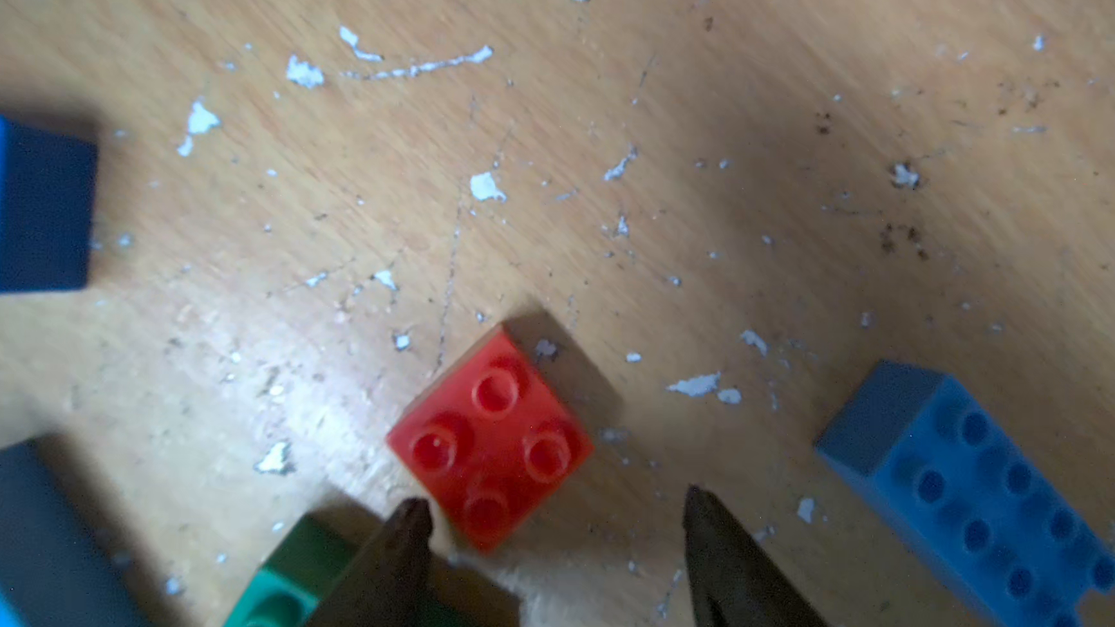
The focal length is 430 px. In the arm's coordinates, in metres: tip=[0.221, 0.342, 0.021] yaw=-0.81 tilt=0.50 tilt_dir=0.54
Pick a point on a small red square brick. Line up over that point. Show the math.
Small red square brick: pixel (489, 437)
Spot straight below the gripper: (542, 487)
Error right in the picture ~ -0.012 m
Error up in the picture ~ 0.019 m
Picture right, in the arm's axes = (cos(yaw), sin(yaw)) = (cos(-0.81), sin(-0.81)) = (0.689, -0.724)
Picture up, in the arm's axes = (-sin(yaw), cos(yaw)) = (0.724, 0.689)
Move = error right * picture right + error up * picture up = -0.012 * (0.689, -0.724) + 0.019 * (0.724, 0.689) = (0.005, 0.022) m
Target = tip + move = (0.221, 0.342) + (0.005, 0.022) = (0.226, 0.364) m
Distance to move = sqrt(0.005**2 + 0.022**2) = 0.023 m
Lined up to begin with (within 0.02 m)? 0.023 >= 0.02, so no
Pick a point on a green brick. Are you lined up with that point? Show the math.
Green brick: pixel (276, 600)
Spot straight below the gripper: (542, 487)
Error right in the picture ~ -0.054 m
Error up in the picture ~ -0.011 m
Picture right, in the arm's axes = (cos(yaw), sin(yaw)) = (cos(-0.81), sin(-0.81)) = (0.689, -0.724)
Picture up, in the arm's axes = (-sin(yaw), cos(yaw)) = (0.724, 0.689)
Move = error right * picture right + error up * picture up = -0.054 * (0.689, -0.724) + (-0.011) * (0.724, 0.689) = (-0.045, 0.032) m
Target = tip + move = (0.221, 0.342) + (-0.045, 0.032) = (0.176, 0.374) m
Distance to move = sqrt((-0.045)**2 + 0.032**2) = 0.055 m
Lined up (within 0.02 m)? 0.055 >= 0.02, so no
